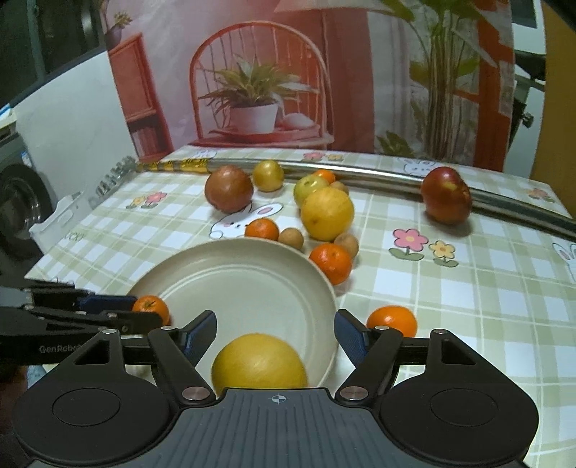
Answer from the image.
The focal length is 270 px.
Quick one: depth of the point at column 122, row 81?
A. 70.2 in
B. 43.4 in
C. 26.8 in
C
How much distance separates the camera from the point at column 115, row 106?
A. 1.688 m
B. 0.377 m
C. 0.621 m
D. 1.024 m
D
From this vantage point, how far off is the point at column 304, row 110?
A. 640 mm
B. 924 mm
A
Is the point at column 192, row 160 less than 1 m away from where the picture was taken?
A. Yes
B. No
A
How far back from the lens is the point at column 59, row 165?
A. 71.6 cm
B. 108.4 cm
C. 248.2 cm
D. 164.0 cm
B
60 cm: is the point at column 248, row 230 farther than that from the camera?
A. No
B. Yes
A
